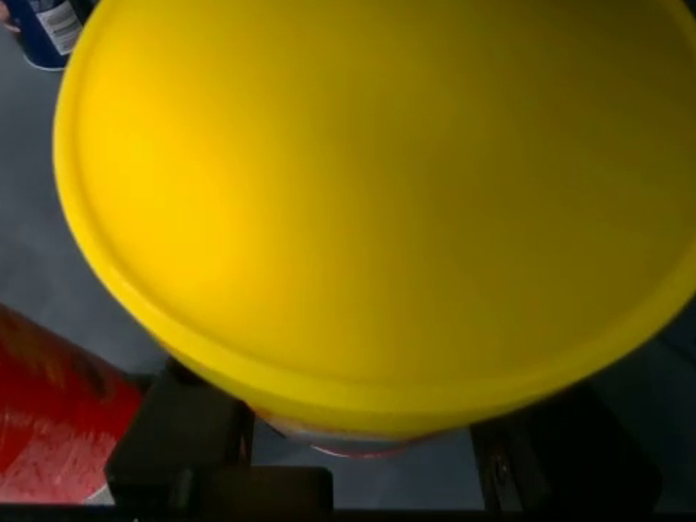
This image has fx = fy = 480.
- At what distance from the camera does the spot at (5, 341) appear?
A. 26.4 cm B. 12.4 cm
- B. 12.4 cm
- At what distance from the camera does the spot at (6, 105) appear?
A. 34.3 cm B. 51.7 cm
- A. 34.3 cm
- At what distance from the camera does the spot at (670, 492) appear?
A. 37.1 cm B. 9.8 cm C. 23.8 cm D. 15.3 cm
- C. 23.8 cm
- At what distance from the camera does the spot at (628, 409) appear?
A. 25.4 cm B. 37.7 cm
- A. 25.4 cm
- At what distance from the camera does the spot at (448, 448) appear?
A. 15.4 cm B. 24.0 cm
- B. 24.0 cm
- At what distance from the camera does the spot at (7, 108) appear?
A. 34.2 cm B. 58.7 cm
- A. 34.2 cm
